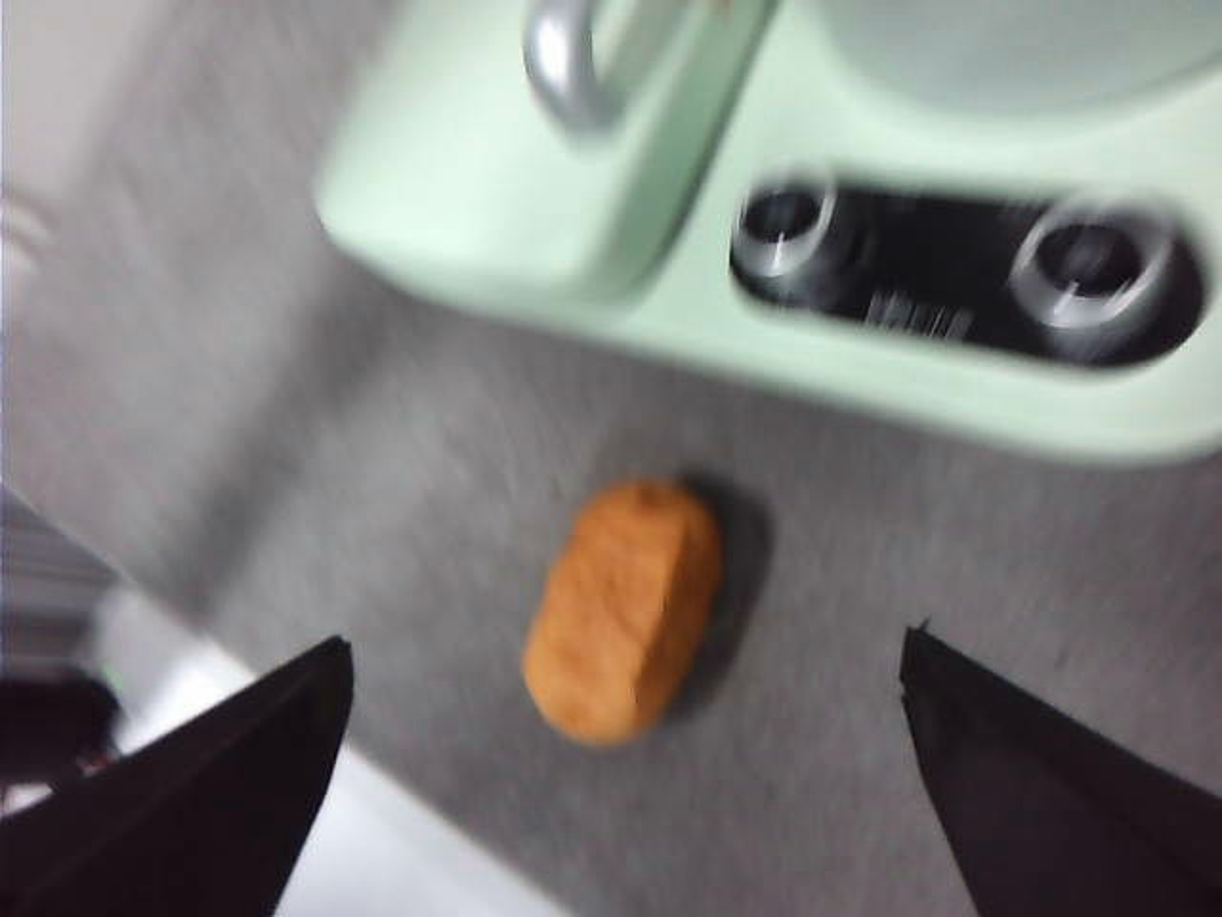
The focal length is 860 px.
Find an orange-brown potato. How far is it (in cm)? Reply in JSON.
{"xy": [634, 581], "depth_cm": 28.5}
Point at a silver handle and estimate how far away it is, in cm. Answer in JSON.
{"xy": [558, 46], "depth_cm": 26.6}
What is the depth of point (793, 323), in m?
0.269
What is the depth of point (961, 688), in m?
0.102
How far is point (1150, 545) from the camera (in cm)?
25.2
